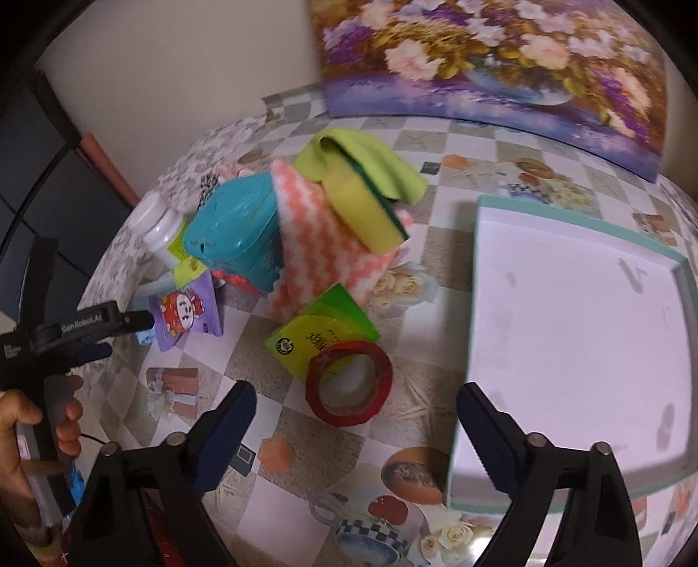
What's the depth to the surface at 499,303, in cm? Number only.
18.0

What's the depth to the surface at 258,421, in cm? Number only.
18.5

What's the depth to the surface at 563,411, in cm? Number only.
13.3

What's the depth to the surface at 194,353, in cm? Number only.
22.7

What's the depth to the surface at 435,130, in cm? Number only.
30.0

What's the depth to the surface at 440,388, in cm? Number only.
16.8

